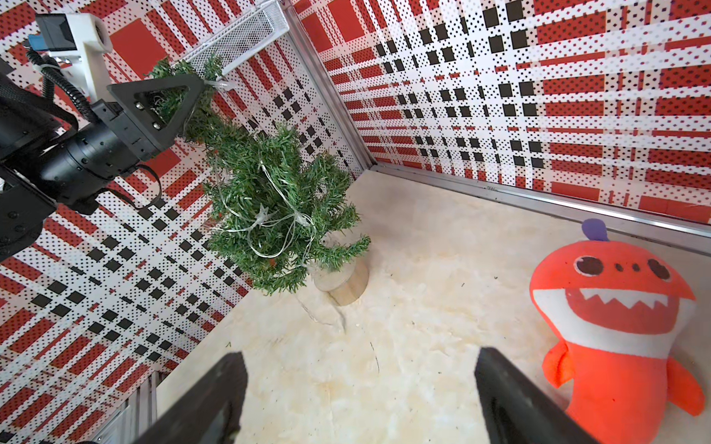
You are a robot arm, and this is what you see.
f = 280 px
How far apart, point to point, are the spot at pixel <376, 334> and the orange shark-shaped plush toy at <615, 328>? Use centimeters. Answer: 29.5 cm
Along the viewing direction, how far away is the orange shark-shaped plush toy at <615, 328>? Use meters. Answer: 0.250 m
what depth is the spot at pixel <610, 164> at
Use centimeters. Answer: 39.9 cm
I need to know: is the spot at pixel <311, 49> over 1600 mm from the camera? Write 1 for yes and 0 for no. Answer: 0
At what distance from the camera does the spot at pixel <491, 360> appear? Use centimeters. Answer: 9.0 cm
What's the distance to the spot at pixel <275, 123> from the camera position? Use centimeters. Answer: 68.3 cm
